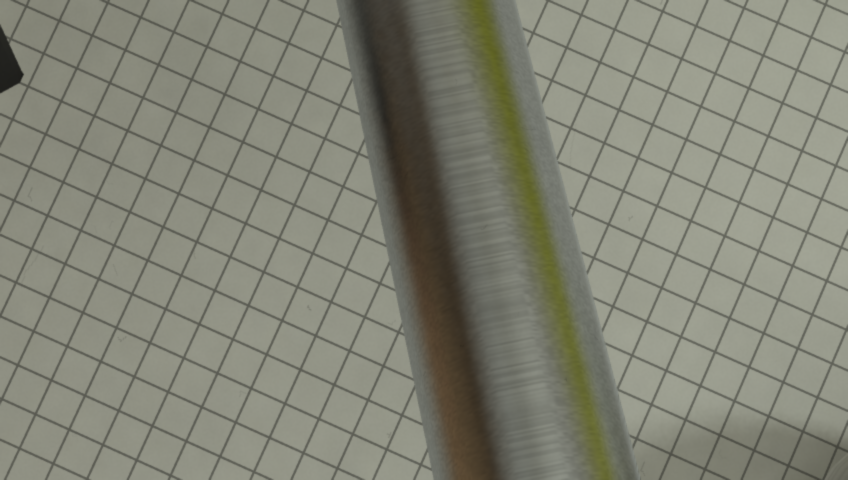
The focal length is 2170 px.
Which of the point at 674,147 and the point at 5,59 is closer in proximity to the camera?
the point at 5,59

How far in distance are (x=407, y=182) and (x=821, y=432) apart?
9.03 inches

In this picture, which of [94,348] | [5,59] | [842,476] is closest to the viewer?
[5,59]

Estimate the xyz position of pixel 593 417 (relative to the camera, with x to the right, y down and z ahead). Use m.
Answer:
(0.033, 0.035, 0.423)

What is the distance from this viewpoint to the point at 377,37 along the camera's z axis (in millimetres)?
478

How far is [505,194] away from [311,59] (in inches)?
8.44

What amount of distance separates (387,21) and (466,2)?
18 millimetres

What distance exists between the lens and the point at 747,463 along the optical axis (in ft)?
2.094

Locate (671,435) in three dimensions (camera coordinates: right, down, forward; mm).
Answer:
(73, 58, 639)

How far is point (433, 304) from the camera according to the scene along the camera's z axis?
0.440m

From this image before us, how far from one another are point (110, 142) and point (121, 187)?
1.4 centimetres

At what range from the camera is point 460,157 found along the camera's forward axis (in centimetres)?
45.4

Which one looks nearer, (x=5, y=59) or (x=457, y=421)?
(x=457, y=421)

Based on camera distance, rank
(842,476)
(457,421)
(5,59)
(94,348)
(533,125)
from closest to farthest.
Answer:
(457,421) < (533,125) < (5,59) < (842,476) < (94,348)

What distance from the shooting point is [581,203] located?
64.7 centimetres

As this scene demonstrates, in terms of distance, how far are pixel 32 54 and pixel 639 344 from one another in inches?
7.94

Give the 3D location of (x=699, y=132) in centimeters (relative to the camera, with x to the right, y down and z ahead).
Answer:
(8.3, -3.2, 64.9)

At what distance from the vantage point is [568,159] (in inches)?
25.53

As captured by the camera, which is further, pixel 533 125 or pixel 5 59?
pixel 5 59

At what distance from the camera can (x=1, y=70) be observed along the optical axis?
529 millimetres

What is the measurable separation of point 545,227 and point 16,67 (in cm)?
15.6

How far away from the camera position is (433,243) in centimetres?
44.6

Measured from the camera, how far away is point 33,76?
65.1 centimetres
